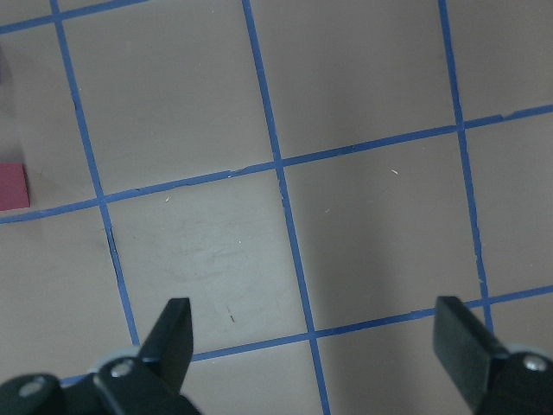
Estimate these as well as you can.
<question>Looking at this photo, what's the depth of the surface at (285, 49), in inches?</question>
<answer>About 20.6 in</answer>
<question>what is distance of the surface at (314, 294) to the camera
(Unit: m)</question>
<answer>About 0.543 m</answer>
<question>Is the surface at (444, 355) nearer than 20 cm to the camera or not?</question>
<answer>Yes</answer>
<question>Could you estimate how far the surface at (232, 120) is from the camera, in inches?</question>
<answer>About 20.9 in</answer>
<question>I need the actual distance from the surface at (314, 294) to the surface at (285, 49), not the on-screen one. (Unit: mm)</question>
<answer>About 327 mm</answer>
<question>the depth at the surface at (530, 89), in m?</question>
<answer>About 0.527 m</answer>
